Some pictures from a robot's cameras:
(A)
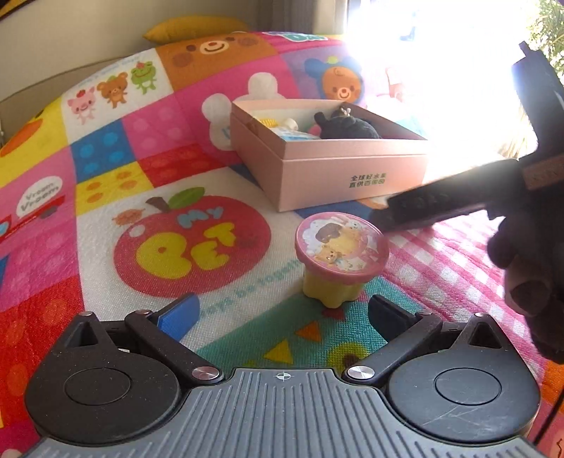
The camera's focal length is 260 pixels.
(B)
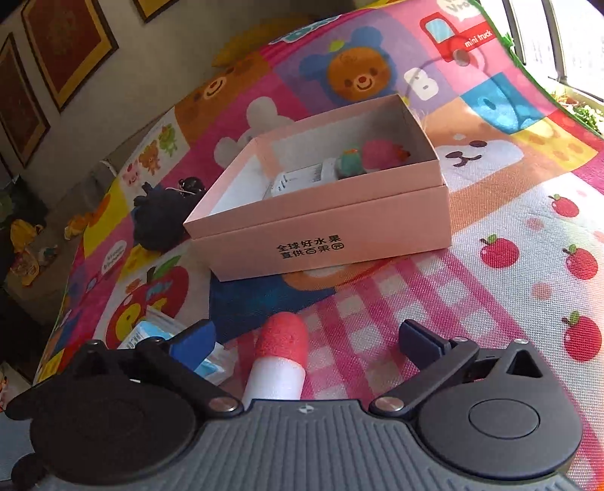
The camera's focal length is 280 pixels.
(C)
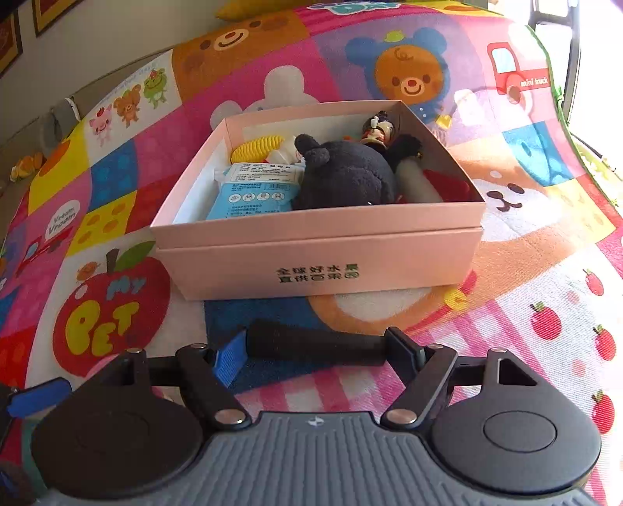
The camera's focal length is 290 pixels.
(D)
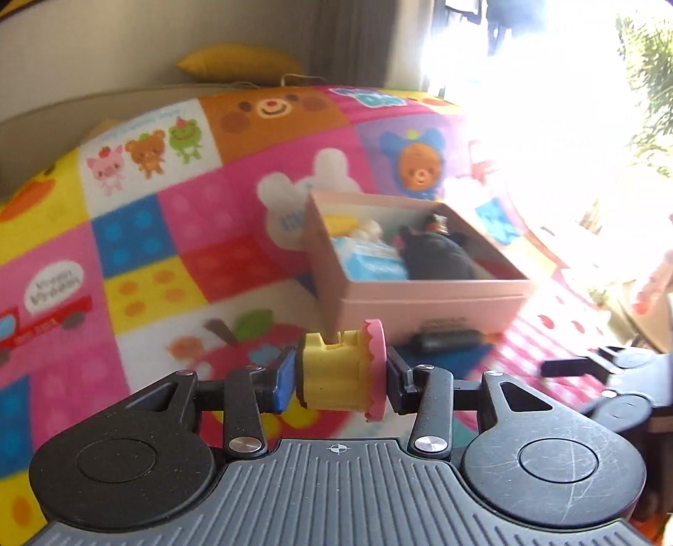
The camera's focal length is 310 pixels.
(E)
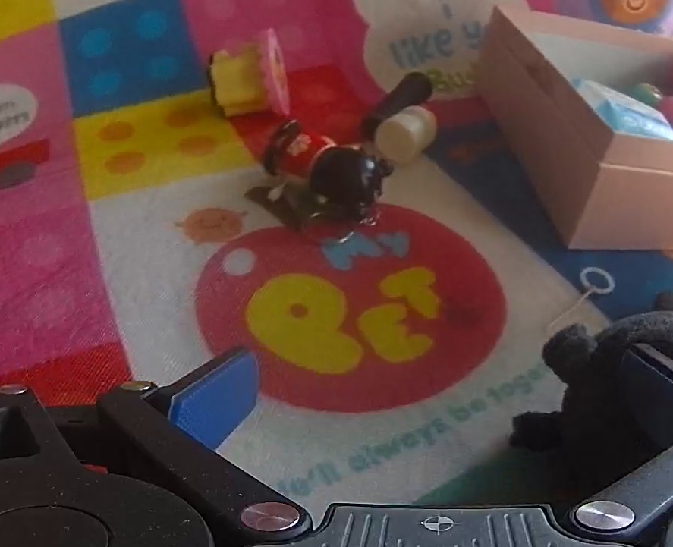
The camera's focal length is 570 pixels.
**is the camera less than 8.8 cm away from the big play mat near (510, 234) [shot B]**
No

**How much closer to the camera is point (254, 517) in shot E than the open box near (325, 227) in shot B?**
12 cm

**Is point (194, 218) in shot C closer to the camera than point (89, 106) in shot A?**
Yes

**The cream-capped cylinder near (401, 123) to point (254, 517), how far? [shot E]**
26 cm

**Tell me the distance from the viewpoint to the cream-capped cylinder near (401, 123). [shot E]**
30 cm

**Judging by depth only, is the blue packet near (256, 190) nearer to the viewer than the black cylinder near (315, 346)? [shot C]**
No

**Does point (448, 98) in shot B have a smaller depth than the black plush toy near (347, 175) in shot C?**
No

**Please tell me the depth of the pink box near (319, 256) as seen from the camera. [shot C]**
16 cm

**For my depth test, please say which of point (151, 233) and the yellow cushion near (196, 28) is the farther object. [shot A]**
The yellow cushion near (196, 28)

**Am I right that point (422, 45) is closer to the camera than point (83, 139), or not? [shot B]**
Yes

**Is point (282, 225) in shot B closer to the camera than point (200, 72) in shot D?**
Yes

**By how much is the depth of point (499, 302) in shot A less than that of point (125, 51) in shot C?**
61 cm

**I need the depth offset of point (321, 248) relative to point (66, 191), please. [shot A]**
-12 cm

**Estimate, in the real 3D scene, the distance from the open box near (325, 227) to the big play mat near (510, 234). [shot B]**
14 cm

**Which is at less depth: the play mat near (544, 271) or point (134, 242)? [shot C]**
The play mat near (544, 271)

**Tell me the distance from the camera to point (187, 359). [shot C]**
8 cm

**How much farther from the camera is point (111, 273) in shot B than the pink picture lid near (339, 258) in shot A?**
27 cm

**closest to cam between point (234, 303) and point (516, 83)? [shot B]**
Point (234, 303)

